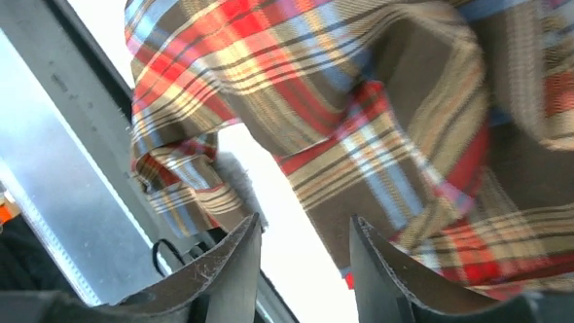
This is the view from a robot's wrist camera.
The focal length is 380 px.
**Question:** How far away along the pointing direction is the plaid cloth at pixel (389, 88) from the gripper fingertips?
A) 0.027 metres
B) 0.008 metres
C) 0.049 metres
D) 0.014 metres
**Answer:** C

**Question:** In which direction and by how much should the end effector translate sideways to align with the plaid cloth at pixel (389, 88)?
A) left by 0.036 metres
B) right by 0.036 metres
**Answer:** B

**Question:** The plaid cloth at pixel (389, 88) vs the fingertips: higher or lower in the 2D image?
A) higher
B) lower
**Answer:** A

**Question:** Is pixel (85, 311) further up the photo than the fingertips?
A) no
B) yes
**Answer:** A

